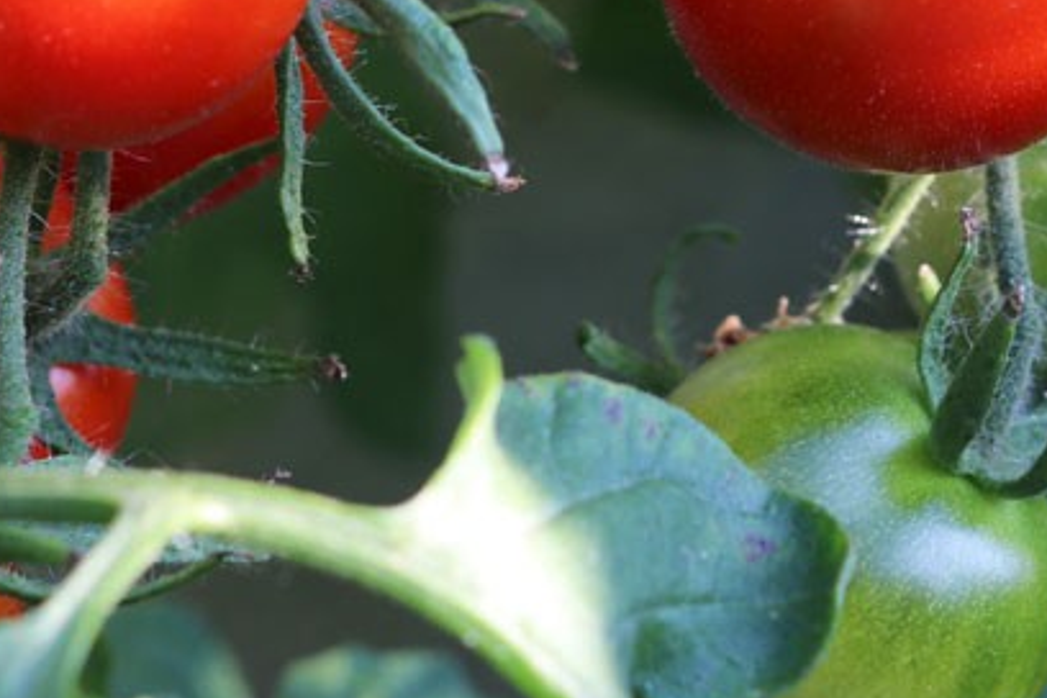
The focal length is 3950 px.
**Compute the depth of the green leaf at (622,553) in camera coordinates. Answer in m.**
~0.247 metres

